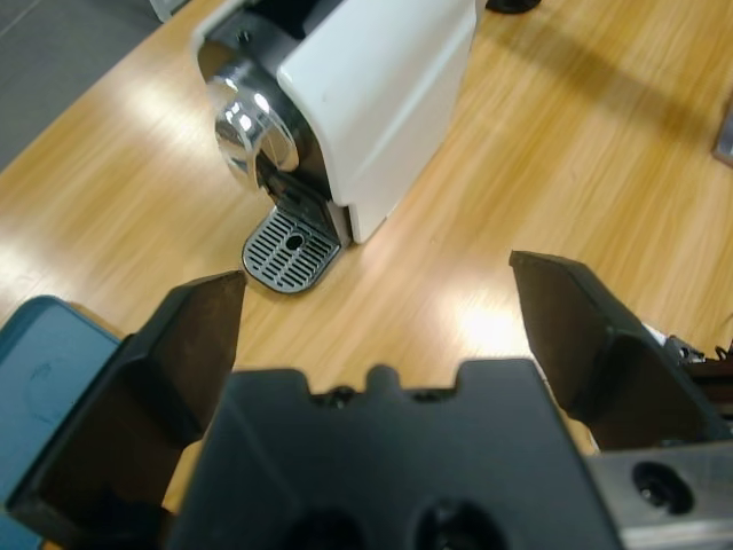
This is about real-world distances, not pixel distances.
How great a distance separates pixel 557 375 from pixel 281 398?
0.076 meters

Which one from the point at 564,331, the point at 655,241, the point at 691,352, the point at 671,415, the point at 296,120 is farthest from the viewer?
the point at 655,241

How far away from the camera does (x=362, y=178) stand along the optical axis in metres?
0.262

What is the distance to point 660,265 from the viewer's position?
0.370 metres

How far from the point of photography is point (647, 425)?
2.71 inches

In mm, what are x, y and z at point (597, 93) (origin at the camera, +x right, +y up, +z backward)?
(286, 261, -431)

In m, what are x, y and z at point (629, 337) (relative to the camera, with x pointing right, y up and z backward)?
(0.053, -0.008, -0.071)

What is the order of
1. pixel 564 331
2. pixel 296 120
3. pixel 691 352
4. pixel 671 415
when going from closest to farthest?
pixel 671 415, pixel 564 331, pixel 296 120, pixel 691 352

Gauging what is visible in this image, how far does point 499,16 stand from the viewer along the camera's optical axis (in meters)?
0.466

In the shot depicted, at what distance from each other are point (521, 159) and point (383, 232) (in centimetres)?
19.1

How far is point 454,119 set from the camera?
419mm

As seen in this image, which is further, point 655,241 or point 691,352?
point 655,241

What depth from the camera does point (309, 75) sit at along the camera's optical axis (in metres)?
0.176

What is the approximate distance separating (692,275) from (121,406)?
0.500 meters

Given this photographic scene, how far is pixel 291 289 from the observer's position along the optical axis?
0.334 metres

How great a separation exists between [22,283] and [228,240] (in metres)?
0.226

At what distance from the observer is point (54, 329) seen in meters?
0.343

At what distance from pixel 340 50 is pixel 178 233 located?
0.284 metres

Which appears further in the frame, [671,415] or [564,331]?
[564,331]

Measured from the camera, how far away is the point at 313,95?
17.8 cm

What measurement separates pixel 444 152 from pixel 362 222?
0.528ft

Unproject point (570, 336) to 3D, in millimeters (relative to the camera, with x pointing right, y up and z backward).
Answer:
(50, -10, -87)

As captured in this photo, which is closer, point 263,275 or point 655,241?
point 263,275
